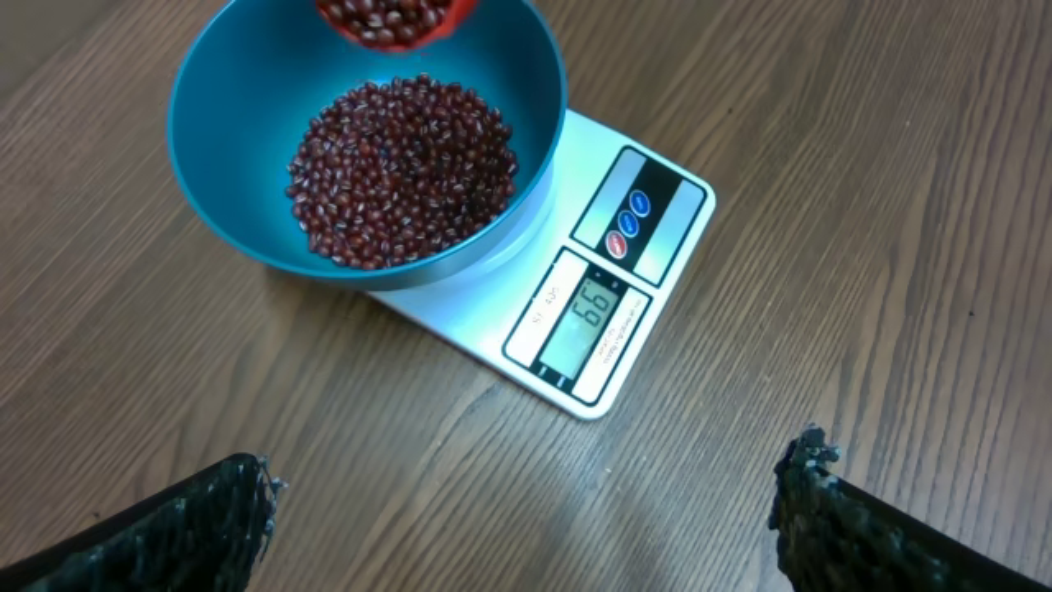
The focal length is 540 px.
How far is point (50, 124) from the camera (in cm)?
34.4
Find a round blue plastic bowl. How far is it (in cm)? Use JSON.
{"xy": [272, 64], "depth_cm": 26.5}
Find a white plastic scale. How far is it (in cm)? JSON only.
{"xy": [549, 309], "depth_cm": 27.7}
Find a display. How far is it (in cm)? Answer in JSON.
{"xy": [594, 303], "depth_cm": 28.0}
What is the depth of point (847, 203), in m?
0.32
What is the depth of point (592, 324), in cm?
27.7
